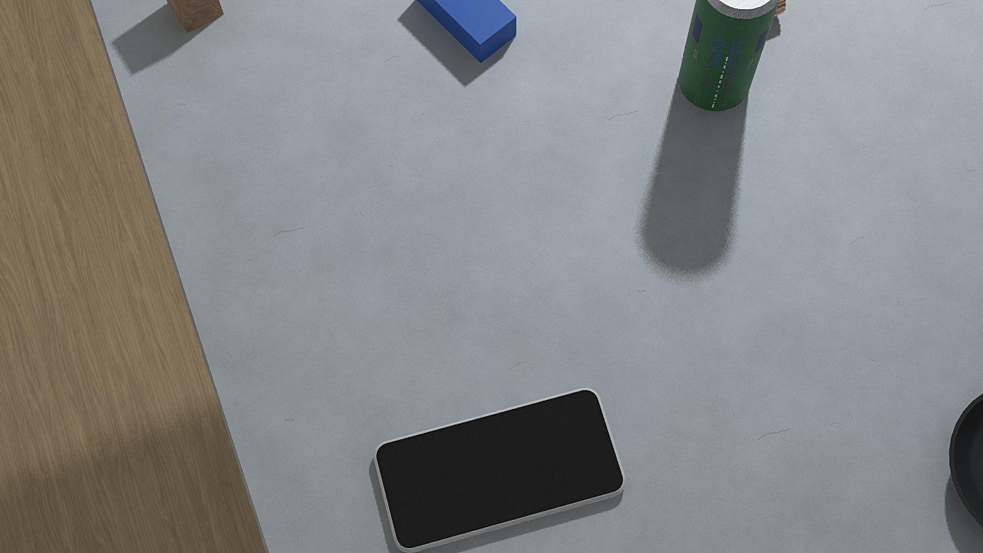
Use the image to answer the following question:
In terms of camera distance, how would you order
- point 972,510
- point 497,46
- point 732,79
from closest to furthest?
point 972,510 → point 732,79 → point 497,46

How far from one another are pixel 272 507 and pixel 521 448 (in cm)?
16.7

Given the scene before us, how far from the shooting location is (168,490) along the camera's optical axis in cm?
168.5

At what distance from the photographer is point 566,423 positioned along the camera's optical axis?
90.9 cm

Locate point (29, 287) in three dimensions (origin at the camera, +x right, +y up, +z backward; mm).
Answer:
(-601, -14, -1785)

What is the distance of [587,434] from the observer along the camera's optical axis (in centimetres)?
90.6

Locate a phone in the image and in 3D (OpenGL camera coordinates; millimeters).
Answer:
(498,469), at (4, -127, -898)

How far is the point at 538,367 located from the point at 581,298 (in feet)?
0.191

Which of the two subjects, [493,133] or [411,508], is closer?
[411,508]

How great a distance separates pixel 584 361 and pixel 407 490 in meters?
0.149

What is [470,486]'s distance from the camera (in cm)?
89.4

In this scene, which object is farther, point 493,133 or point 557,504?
point 493,133

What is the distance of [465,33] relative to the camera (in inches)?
39.47

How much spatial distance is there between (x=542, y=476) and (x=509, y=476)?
22 millimetres

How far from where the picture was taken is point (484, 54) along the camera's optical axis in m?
1.012

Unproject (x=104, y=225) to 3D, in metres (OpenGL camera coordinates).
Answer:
(-0.513, 0.067, -1.817)

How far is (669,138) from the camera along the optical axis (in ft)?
3.265

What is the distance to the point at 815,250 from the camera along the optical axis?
96.2 centimetres
